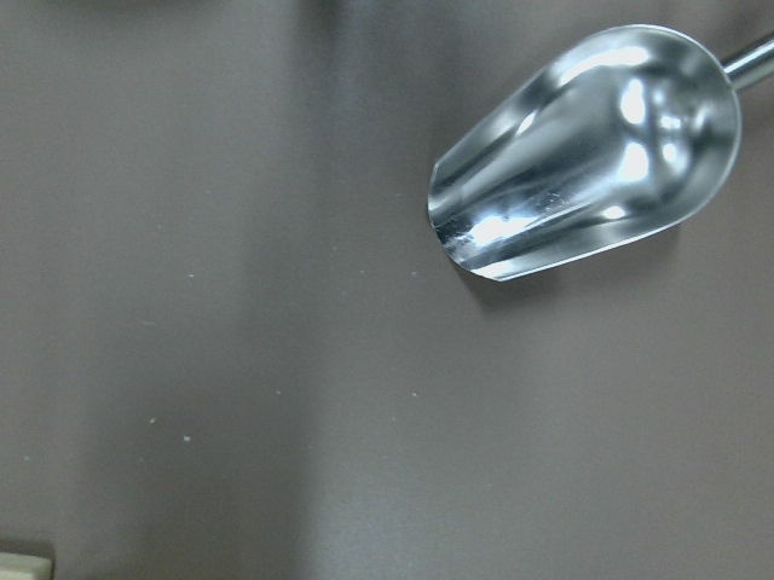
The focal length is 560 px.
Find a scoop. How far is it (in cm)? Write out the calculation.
Position in the image: (617, 144)
Edges: (575, 47), (638, 238)
Apparent span = sqrt((638 - 575)^2 + (238 - 47)^2) = 201 px
Real span ≈ 9.8 cm
Distance = focal length * real span / apparent span = 560 * 9.8 / 201 = 27.3 cm
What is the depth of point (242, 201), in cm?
29.2
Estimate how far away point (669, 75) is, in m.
0.269
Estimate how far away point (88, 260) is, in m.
0.287
